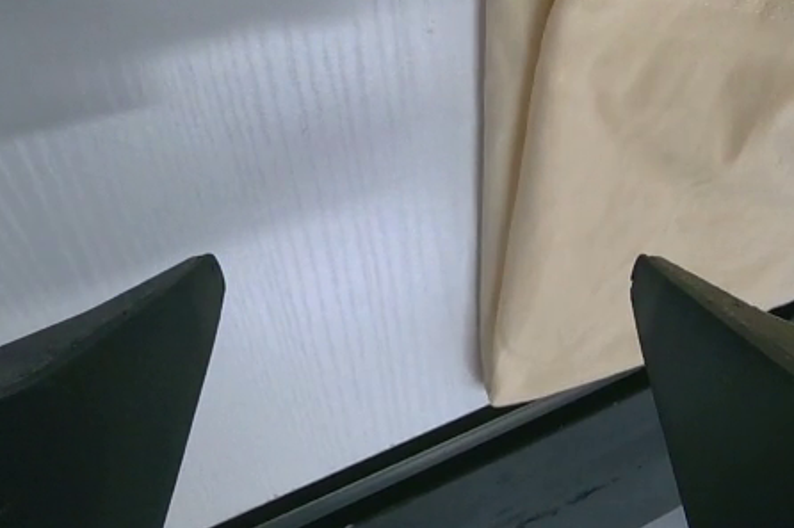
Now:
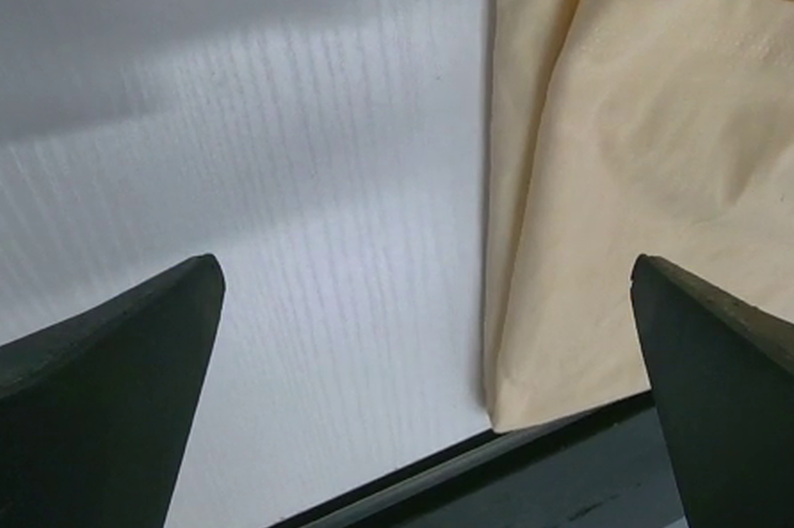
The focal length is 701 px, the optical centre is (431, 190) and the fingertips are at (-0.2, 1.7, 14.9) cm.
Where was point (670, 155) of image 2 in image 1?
[666, 113]
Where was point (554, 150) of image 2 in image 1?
[549, 103]
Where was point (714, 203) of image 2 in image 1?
[712, 164]
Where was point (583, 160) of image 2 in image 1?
[578, 116]
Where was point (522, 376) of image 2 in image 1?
[519, 347]
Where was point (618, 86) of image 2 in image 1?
[613, 39]
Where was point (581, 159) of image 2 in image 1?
[576, 114]
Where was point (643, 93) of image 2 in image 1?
[639, 48]
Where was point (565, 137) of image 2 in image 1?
[559, 91]
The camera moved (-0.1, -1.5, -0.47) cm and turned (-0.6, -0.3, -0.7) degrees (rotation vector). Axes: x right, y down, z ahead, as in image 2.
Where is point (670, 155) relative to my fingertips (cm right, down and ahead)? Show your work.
Match in image 1: (666, 113)
Lens distortion: small
Corrected for the turn = (666, 113) rotated by (0.6, 0.3, 0.7) degrees = (671, 108)
Parallax in y = 108 - 155 = -47 px
Pixels from centre = 108 - 190 = -82 px
Depth = (focal length × move down - pixels from centre × move ahead) / parallax = (701 × (-1.5) - (-82) × (-0.47)) / (-47) = (-1051.5 - 38.54) / (-47) = -1090.04 / (-47) = 23.2 cm
Right of the camera = (x - centre x) × depth / focal length = (670 - 431) × 23.2 / 701 = 7.9 cm
Down from the camera = (y - centre y) × depth / focal length = (155 - 190) × 23.2 / 701 = -1.2 cm
Offset = (right, down, depth) - fingertips = (7.9, -1.2, 23.2) - (-0.2, 1.7, 14.9) = (8.1, -2.9, 8.3) cm
Between the fingers? no
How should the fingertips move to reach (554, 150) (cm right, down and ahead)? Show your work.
Match in image 1: (549, 103)
Lens distortion: small
Corrected for the turn = (549, 103) rotated by (0.6, 0.3, 0.7) degrees = (554, 97)
Parallax in y = 97 - 150 = -53 px
Pixels from centre = 97 - 190 = -93 px
Depth = (focal length × move down - pixels from centre × move ahead) / parallax = (701 × (-1.5) - (-93) × (-0.47)) / (-53) = (-1051.5 - 43.71) / (-53) = -1095.21 / (-53) = 20.7 cm
Right of the camera = (x - centre x) × depth / focal length = (554 - 431) × 20.7 / 701 = 3.6 cm
Down from the camera = (y - centre y) × depth / focal length = (150 - 190) × 20.7 / 701 = -1.2 cm
Offset = (right, down, depth) - fingertips = (3.6, -1.2, 20.7) - (-0.2, 1.7, 14.9) = (3.8, -2.9, 5.8) cm
Between the fingers? no
